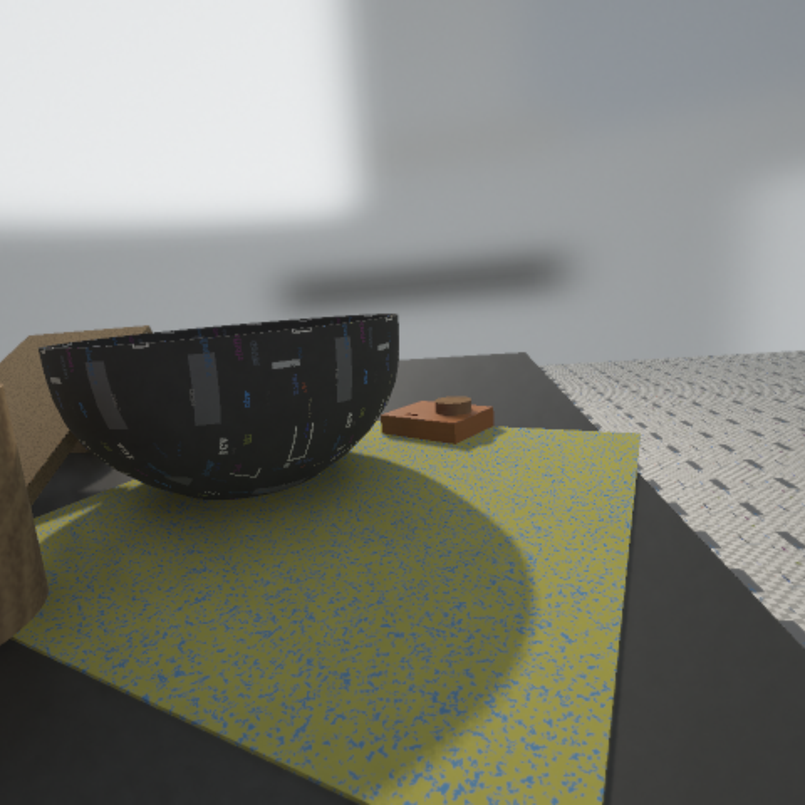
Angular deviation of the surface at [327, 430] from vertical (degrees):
29 degrees
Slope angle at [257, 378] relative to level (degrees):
85 degrees
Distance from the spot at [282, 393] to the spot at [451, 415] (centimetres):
17cm
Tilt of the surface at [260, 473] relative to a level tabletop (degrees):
43 degrees
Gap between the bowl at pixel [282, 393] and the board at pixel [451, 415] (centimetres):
3cm
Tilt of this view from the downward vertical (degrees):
78 degrees
